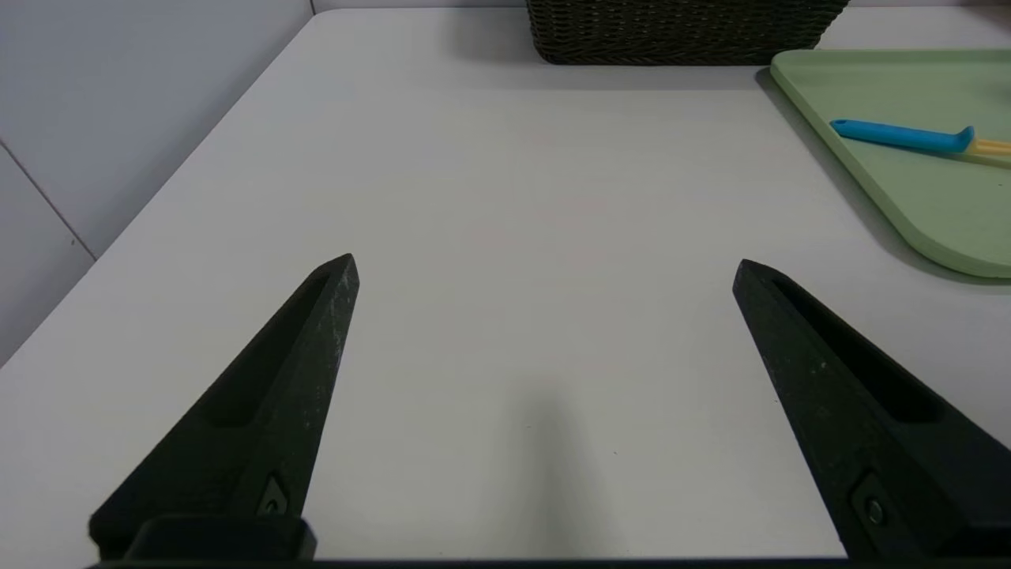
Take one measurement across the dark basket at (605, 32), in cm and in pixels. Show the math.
True span: about 23.5 cm
Opposite edges: (532, 32), (823, 32)
Span in the image = 823 - 532 = 291 px
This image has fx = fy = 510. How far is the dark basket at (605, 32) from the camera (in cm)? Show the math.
Depth = focal length * true span / span in the image = 510 * 23.5 / 291 = 41.2 cm
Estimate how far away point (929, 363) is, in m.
0.21
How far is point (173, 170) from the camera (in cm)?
34.8
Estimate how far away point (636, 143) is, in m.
0.34
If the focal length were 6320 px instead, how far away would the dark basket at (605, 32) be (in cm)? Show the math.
Depth = focal length * true span / span in the image = 6320 * 23.5 / 291 = 510.4 cm
